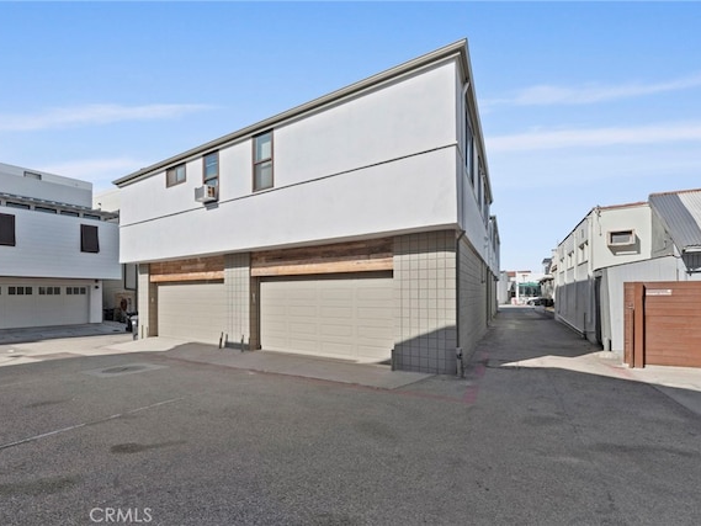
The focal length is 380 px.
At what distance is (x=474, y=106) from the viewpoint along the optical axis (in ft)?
38.2

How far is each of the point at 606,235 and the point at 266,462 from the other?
1989cm

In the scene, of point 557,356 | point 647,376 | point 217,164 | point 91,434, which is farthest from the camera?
point 217,164

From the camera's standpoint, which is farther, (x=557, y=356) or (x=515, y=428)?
(x=557, y=356)

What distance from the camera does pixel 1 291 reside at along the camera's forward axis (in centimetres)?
2464

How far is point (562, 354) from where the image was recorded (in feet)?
40.8

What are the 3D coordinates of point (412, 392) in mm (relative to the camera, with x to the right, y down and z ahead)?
(1276, 2673, 7888)

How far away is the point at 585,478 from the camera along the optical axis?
4.16 m

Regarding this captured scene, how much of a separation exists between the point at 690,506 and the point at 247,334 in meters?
12.1

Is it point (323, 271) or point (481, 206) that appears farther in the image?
point (481, 206)

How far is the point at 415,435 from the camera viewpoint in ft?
18.1

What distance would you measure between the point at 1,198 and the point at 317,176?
23967mm

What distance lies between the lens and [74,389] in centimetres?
861

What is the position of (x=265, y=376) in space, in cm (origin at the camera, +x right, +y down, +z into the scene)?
(-215, 288, 977)

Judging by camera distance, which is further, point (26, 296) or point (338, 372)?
point (26, 296)

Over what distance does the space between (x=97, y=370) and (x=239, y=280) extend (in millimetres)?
4947

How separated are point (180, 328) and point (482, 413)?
14.2 m

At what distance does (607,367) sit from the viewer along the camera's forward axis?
10.1 meters

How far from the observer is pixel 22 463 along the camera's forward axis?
4.77 m

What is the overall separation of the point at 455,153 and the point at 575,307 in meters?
14.8

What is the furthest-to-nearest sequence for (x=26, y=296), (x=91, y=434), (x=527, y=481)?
1. (x=26, y=296)
2. (x=91, y=434)
3. (x=527, y=481)

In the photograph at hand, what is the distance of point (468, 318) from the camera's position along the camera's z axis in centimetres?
1148

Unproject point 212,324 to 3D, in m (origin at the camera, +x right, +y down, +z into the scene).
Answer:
(-5.49, 2.46, 15.36)
